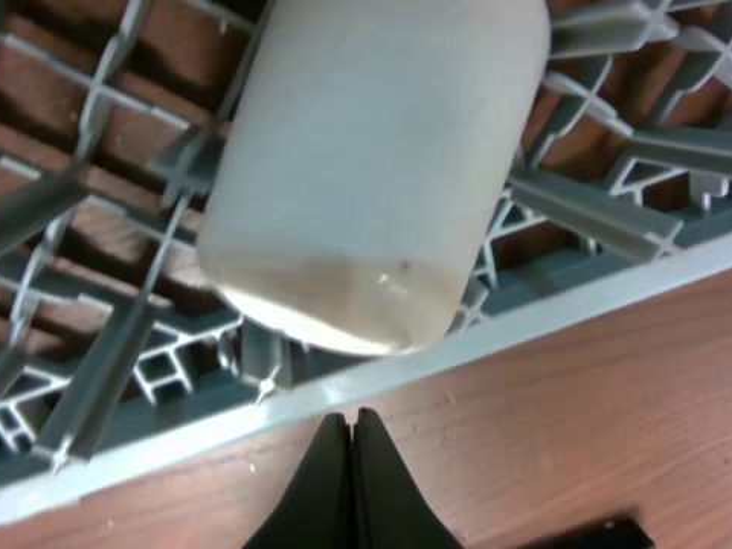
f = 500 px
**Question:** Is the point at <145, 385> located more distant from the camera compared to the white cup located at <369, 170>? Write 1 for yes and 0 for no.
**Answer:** 1

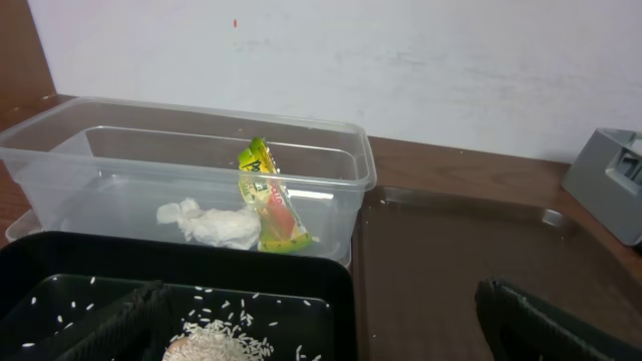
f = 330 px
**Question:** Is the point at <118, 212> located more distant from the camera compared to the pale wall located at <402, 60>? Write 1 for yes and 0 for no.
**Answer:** 0

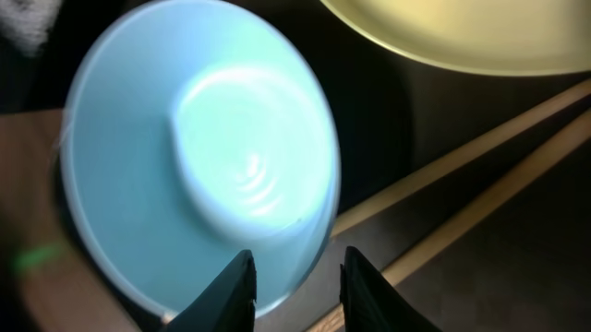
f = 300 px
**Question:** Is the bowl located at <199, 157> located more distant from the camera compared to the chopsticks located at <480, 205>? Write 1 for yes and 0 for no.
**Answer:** 1

